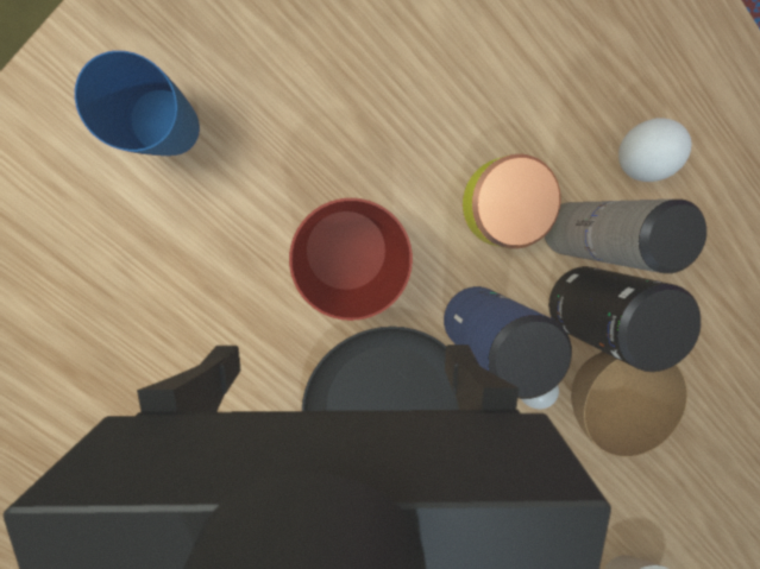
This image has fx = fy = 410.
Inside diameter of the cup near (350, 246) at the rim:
9 cm
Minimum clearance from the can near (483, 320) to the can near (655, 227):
7 cm
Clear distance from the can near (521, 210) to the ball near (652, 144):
7 cm
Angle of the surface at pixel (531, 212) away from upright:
90 deg
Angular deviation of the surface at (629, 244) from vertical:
0 deg
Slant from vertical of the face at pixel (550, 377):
90 deg
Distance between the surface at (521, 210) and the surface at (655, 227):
11 cm
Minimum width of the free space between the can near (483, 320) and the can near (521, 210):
4 cm
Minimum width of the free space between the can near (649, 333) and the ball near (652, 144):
9 cm
